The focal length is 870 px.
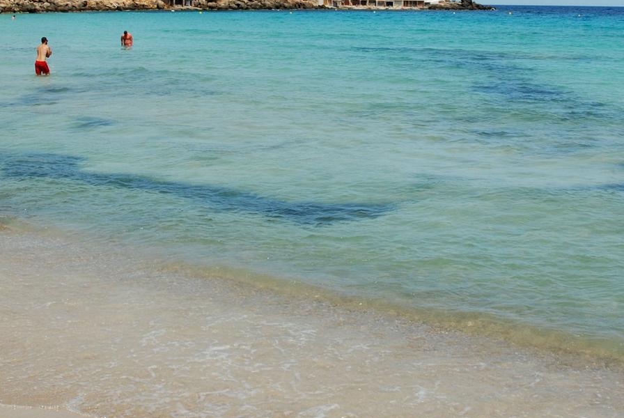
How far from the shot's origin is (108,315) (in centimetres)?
593

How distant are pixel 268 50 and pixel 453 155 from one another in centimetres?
2754

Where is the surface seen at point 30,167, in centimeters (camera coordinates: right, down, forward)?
(-359, -55, 1122)

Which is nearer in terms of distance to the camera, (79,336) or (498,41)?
(79,336)

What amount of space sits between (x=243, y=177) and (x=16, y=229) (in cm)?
314

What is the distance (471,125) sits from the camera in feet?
50.2

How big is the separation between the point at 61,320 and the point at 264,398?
1.78 metres

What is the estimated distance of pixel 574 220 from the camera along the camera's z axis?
338 inches

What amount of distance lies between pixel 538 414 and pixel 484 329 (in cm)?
122

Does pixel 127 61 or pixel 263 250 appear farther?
pixel 127 61

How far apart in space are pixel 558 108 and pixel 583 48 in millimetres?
27913

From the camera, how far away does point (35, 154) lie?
1218cm

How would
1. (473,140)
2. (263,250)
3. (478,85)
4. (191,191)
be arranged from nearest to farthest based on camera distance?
(263,250) < (191,191) < (473,140) < (478,85)

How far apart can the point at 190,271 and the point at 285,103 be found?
11955 millimetres

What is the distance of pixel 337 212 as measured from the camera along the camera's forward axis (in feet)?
29.3

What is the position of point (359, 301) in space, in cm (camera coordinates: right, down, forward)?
(35, 65, 631)

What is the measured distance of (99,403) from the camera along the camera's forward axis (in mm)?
4633

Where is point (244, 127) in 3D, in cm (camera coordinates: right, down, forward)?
(-116, -143, 1509)

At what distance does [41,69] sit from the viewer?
79.7ft

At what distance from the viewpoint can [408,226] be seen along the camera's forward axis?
328 inches

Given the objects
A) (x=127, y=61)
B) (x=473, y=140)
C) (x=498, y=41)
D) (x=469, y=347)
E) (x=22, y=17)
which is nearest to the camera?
(x=469, y=347)

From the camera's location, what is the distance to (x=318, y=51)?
3859cm

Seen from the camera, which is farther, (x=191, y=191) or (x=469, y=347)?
(x=191, y=191)
